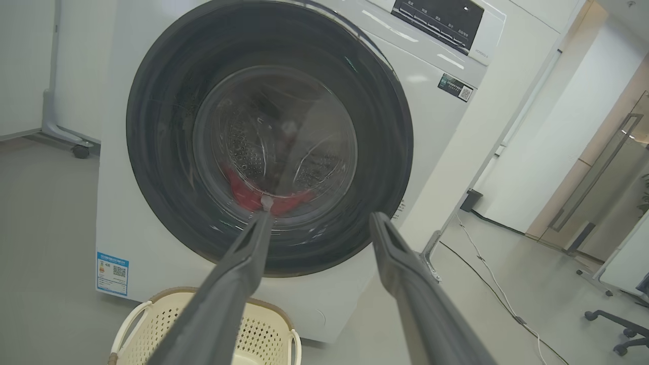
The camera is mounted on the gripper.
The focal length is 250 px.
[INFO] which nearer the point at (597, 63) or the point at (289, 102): the point at (289, 102)
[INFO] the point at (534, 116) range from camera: 284.6 centimetres
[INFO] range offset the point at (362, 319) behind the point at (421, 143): 37.7 centimetres
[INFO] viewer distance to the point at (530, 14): 85.2 centimetres
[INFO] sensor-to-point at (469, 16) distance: 39.2 centimetres
